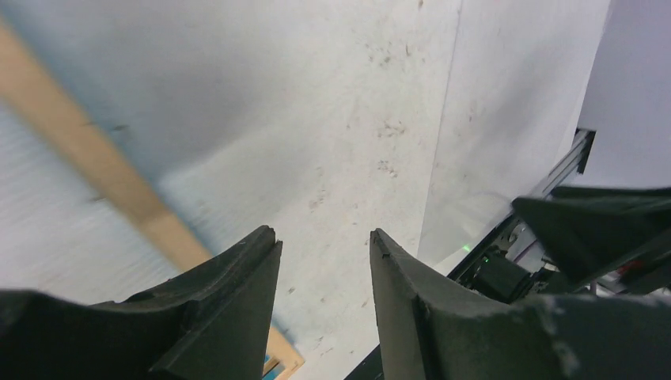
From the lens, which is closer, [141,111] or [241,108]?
[141,111]

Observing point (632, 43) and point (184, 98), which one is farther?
point (632, 43)

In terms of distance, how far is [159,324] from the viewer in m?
0.05

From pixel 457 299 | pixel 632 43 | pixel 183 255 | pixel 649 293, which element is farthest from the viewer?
pixel 632 43

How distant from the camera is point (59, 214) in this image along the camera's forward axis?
14.5cm

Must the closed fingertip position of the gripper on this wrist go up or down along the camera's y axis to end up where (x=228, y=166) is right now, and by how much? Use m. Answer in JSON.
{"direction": "up", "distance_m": 0.032}

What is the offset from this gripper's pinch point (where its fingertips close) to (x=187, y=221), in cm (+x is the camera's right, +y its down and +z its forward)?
(-7.4, -0.2, 3.5)

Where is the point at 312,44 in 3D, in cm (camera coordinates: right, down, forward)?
(-1.2, -8.1, 18.5)

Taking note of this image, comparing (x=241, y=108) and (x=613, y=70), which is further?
(x=613, y=70)

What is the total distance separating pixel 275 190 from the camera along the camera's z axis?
0.699 ft

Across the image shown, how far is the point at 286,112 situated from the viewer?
0.635 ft

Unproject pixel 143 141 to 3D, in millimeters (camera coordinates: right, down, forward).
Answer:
(-86, -24, 154)

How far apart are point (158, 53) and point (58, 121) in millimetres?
48

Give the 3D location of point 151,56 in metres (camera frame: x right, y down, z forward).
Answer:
(-0.076, -0.057, 0.141)

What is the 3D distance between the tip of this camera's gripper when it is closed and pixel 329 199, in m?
0.10

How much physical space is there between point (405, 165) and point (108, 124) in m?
0.21

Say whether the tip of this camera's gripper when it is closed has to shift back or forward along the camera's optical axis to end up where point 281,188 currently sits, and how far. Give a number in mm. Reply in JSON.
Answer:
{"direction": "forward", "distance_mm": 66}

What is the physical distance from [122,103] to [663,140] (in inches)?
26.14

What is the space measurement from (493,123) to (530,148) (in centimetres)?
12.8

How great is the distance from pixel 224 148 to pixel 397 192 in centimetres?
16.3

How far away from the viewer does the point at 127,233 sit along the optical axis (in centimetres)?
16.7

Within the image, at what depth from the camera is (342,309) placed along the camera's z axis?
1.065 ft

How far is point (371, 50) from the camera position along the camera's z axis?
212 millimetres

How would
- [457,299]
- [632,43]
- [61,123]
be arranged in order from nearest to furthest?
[457,299], [61,123], [632,43]

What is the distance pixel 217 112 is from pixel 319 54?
0.07 metres

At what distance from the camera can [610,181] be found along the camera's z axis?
58.6 centimetres

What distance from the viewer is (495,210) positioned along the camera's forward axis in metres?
0.46
